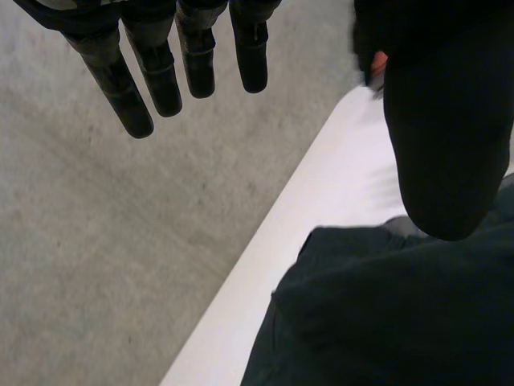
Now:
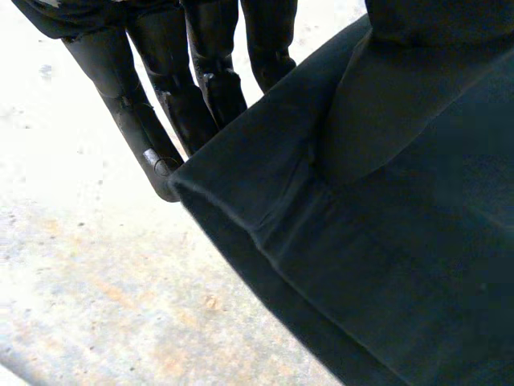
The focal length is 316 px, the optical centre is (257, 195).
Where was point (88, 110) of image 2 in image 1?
out of view
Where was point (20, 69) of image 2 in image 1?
out of view
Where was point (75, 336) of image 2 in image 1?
out of view
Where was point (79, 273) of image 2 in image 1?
out of view
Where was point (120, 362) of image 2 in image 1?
out of view
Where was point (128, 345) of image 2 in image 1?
out of view
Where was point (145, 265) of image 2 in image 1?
out of view
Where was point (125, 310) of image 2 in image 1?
out of view
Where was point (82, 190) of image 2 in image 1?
out of view
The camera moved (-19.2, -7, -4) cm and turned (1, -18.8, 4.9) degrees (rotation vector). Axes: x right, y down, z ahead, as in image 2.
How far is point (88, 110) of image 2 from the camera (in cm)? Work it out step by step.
In image 1: out of view, so can't triangulate
Depth ≈ 68.6 cm
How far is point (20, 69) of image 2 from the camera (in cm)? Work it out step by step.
In image 1: out of view, so can't triangulate
Depth ≈ 67.6 cm
